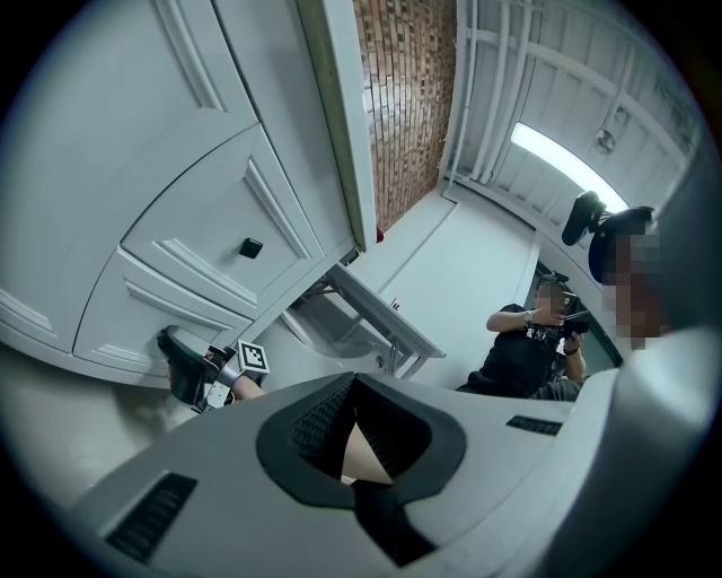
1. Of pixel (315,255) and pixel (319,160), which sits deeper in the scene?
pixel (315,255)
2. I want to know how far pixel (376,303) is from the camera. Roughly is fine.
58 cm
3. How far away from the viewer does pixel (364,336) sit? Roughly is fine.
99 cm
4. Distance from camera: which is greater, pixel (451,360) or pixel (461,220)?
pixel (461,220)
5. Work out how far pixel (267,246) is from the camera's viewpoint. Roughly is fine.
28 cm
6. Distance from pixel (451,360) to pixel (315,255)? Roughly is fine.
119 cm
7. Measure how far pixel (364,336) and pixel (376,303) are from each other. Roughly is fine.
48 cm
